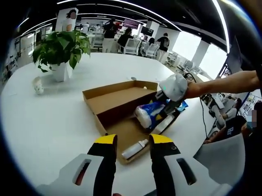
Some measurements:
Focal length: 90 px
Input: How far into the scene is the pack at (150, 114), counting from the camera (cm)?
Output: 30.8 centimeters
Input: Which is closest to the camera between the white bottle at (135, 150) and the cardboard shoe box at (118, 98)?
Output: the white bottle
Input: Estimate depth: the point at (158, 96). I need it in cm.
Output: 33.0 centimeters
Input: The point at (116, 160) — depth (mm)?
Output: 215 millimeters
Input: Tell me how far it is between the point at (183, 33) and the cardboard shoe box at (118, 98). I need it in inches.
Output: 247.4 inches
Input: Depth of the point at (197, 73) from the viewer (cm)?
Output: 203.5 centimeters
